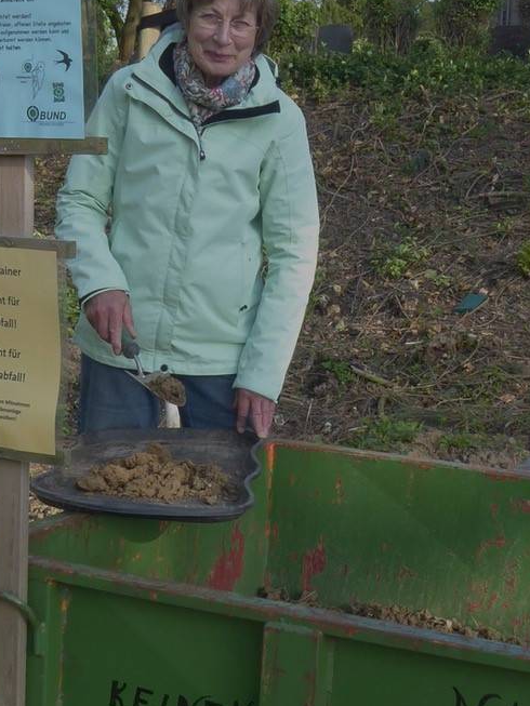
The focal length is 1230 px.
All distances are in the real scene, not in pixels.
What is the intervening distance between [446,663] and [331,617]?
0.21 meters

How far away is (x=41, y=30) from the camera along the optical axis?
2381 mm

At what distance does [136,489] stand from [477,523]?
1047mm

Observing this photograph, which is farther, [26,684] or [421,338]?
[421,338]

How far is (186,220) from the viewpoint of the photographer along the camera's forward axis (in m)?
3.08

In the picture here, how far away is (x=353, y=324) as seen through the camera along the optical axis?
25.5ft

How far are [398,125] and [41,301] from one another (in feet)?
25.6

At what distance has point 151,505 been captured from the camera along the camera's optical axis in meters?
2.54

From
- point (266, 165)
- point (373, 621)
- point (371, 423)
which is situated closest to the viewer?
point (373, 621)

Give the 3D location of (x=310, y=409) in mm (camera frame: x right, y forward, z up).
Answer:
(259, 6915, -319)

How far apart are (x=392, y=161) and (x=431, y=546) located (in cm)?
654

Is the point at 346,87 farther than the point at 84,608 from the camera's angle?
Yes

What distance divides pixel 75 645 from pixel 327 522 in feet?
3.52

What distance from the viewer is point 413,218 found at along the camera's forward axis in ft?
28.8

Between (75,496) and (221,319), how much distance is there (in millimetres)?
765

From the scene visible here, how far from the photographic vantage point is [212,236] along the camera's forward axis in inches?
122

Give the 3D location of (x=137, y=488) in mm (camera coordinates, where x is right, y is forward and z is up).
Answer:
(-275, 2642, -293)

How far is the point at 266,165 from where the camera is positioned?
10.3 ft

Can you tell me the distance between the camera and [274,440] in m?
3.38

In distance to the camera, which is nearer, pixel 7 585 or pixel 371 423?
pixel 7 585

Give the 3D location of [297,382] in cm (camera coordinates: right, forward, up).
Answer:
(19, 725, -17)

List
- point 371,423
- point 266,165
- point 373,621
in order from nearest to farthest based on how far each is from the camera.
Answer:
1. point 373,621
2. point 266,165
3. point 371,423

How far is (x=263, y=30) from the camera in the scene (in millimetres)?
3048
